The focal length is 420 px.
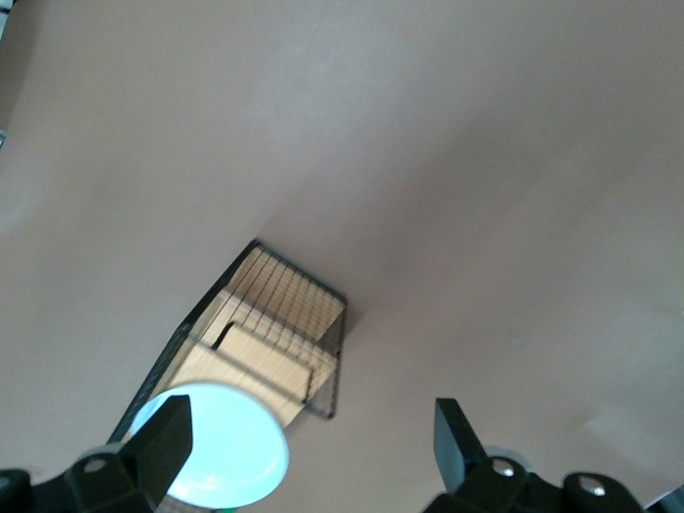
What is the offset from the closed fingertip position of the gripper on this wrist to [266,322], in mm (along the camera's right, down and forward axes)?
(-72, 8, 276)

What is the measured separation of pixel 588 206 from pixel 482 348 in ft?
0.81

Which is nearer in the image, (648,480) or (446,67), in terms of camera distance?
(446,67)

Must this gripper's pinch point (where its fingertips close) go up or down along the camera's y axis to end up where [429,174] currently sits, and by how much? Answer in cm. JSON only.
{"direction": "up", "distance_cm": 16.7}

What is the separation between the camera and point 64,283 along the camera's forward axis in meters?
0.62

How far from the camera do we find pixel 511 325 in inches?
23.92

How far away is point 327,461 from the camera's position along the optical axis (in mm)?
720

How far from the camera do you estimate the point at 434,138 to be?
0.52 meters

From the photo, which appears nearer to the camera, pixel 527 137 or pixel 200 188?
pixel 527 137

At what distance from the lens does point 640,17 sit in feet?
1.50

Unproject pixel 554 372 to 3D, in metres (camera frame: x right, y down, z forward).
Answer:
(0.323, 0.176, 0.634)

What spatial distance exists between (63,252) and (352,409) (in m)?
0.50

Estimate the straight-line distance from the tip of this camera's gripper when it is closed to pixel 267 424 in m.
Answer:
0.35

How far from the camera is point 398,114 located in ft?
1.67

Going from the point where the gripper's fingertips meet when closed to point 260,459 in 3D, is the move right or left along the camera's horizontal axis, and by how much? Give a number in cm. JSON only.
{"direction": "left", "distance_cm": 9.0}

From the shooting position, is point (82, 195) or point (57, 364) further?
point (57, 364)

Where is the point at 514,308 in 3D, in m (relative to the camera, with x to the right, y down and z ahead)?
(0.246, 0.073, 0.597)

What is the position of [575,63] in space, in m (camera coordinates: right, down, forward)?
(0.269, -0.227, 0.477)

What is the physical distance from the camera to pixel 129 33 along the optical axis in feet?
1.61

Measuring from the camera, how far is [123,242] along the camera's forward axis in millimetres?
588

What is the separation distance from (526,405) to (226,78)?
0.65 meters

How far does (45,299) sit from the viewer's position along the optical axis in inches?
24.74

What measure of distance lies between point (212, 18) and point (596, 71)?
0.46 meters

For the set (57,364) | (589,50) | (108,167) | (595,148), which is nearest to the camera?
(589,50)

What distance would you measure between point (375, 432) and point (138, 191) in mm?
524

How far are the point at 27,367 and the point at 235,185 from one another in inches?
19.12

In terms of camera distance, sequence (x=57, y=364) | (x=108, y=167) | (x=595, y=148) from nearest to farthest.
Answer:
(x=595, y=148)
(x=108, y=167)
(x=57, y=364)
